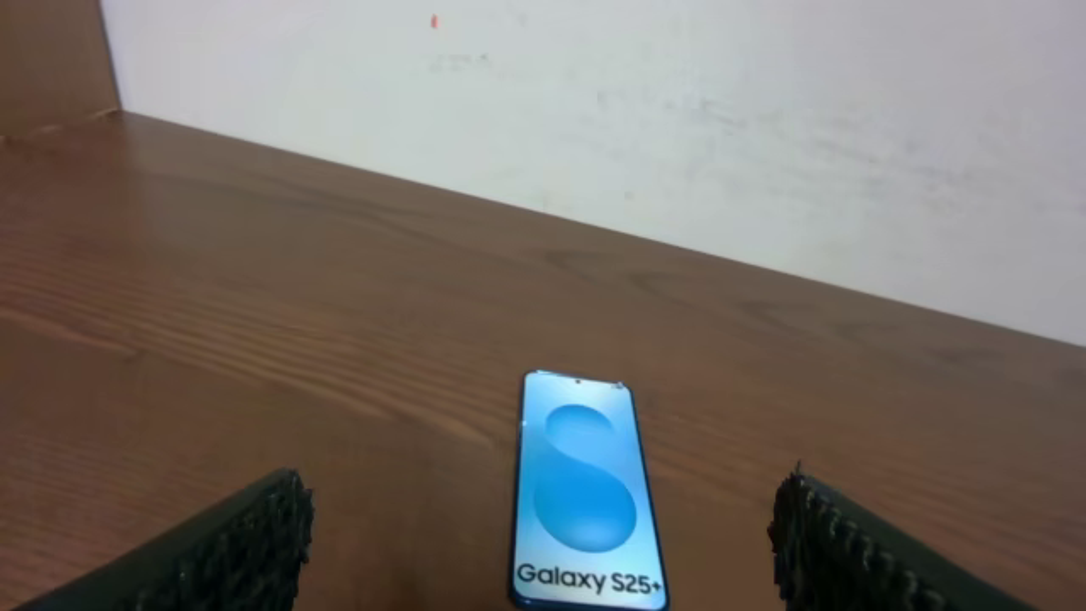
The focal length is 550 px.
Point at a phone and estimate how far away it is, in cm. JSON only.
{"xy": [586, 566], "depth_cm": 26.2}
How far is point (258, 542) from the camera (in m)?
0.080
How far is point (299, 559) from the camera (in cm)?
9.4
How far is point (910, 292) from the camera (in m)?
0.616
